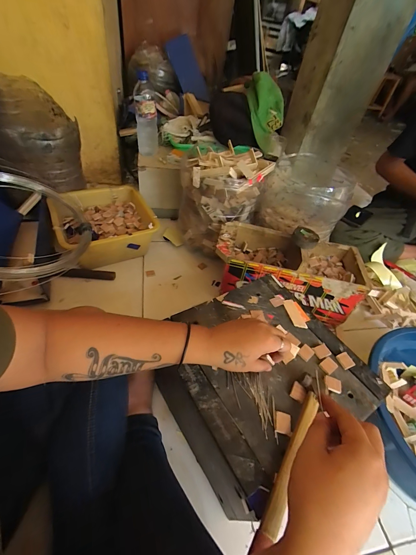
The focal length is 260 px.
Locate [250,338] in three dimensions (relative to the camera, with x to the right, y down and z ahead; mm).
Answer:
(55, 78, 331)

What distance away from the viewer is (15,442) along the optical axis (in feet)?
1.13

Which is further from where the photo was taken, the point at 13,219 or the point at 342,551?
the point at 13,219

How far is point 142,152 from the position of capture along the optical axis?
87.8 centimetres

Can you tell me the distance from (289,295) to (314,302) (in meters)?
0.20

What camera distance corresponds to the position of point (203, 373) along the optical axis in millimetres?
378

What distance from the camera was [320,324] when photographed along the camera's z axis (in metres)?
0.47

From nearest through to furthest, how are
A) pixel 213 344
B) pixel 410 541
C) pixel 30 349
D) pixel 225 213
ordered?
pixel 30 349
pixel 213 344
pixel 410 541
pixel 225 213

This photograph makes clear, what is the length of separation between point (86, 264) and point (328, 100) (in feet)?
3.47

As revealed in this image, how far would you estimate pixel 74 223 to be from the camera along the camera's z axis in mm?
800

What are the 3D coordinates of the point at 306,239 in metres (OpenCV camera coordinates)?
(0.236, -0.091, 0.613)

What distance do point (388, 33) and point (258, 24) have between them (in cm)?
136.8

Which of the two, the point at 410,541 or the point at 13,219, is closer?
the point at 410,541

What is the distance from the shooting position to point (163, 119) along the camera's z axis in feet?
3.55

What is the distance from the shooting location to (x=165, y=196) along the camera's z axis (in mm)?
916

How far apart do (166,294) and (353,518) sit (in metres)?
0.62

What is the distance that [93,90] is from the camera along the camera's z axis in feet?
2.88

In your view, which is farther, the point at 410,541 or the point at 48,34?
the point at 48,34

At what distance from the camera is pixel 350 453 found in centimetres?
19.7

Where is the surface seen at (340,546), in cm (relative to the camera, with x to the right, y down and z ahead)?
(8.5, 17.3, 16.5)

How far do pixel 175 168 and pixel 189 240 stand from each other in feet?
0.86

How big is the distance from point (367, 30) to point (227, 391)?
122.7 centimetres

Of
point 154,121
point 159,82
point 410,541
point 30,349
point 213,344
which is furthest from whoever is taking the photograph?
point 159,82
